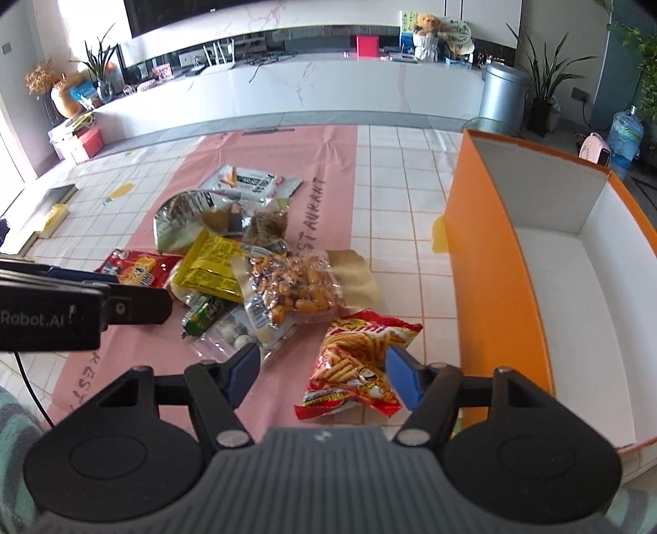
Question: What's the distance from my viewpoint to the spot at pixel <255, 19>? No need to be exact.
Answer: 1.29 m, roughly.

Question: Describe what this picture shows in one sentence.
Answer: A robot gripper faces a table with a pile of assorted snack packets on a pink runner, next to an open orange box with a white inside, in a living room.

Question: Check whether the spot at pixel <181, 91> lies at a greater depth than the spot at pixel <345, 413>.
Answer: yep

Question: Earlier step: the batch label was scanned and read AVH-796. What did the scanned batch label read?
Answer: AVH-796

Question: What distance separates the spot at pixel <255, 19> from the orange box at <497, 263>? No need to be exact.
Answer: 1.93 m

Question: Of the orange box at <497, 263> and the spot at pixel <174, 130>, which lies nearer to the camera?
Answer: The orange box at <497, 263> is closer.

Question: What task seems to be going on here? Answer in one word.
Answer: Packing

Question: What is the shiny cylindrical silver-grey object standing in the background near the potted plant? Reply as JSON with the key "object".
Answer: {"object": "trash can"}

